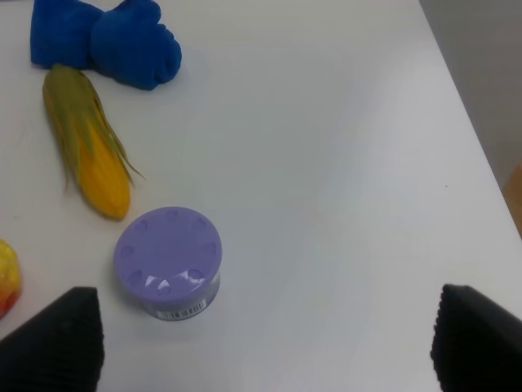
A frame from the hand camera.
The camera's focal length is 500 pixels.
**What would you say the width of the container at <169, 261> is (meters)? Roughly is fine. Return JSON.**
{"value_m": 0.08}

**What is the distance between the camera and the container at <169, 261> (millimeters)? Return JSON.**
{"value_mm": 359}

